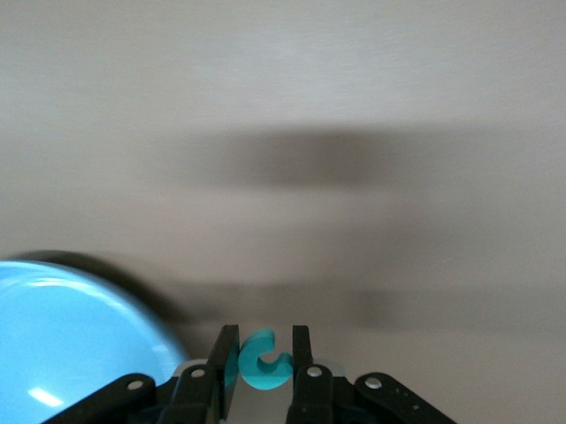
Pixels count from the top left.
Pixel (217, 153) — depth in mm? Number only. 187
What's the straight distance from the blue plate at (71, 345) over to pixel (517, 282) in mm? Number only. 281
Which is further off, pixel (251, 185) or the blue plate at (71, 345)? blue plate at (71, 345)
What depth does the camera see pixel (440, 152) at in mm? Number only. 175
